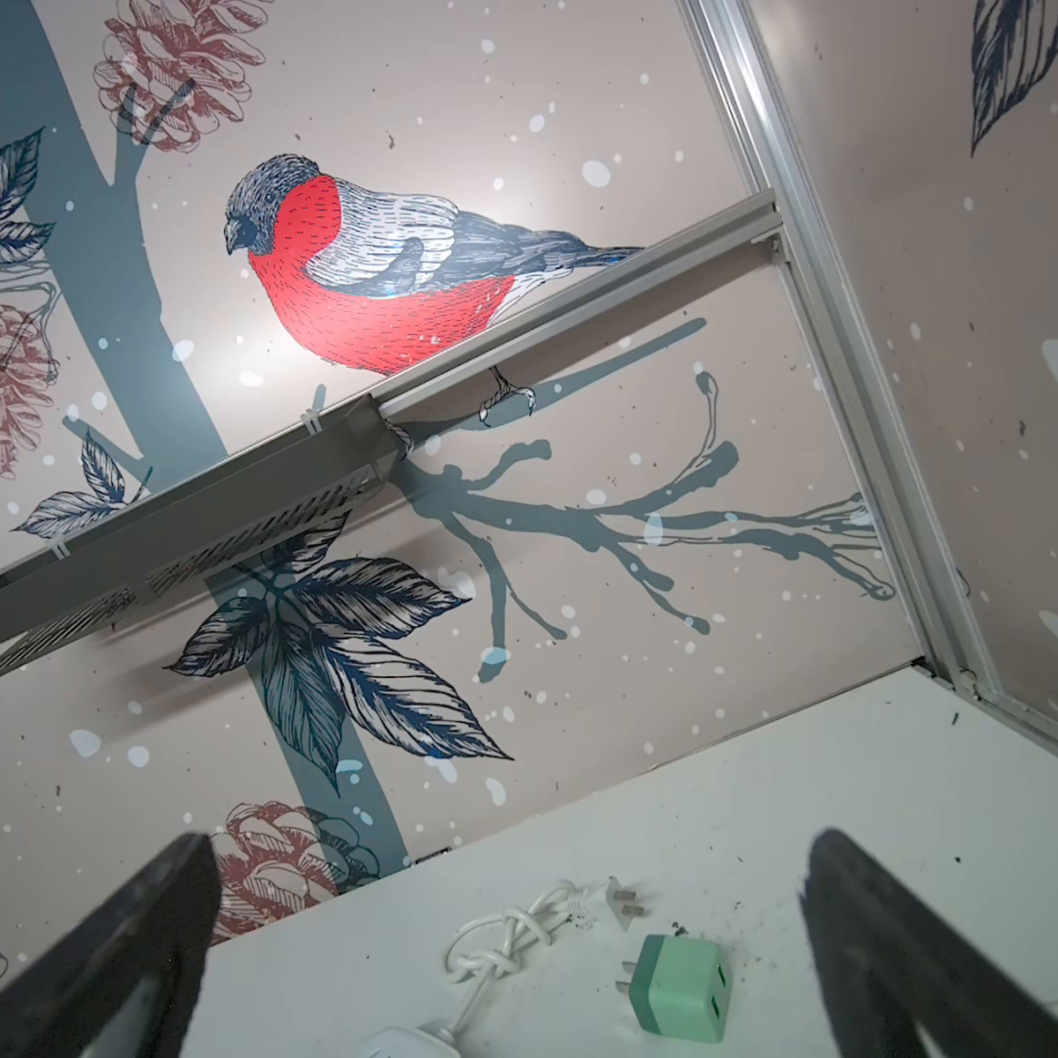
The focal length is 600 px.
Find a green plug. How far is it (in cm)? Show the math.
Location: (681, 986)
Opposite edges: (631, 979), (730, 996)
Size in the image = sqrt((730 - 631)^2 + (996 - 979)^2) = 100 px
Actual size ≈ 5.3 cm
Distance = focal length * actual size / size in the image = 600 * 5.3 / 100 = 31.8 cm
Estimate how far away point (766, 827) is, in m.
0.440
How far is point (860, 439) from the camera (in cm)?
54.5
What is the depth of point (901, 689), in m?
0.519
